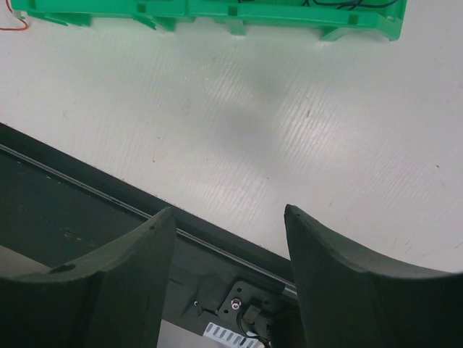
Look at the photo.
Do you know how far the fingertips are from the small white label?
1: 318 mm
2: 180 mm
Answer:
1
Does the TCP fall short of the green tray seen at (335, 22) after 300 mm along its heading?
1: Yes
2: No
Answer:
2
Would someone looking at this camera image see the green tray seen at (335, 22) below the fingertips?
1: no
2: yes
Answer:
1
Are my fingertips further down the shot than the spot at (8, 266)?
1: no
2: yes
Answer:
1
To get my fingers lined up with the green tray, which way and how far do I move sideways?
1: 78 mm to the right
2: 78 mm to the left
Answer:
1
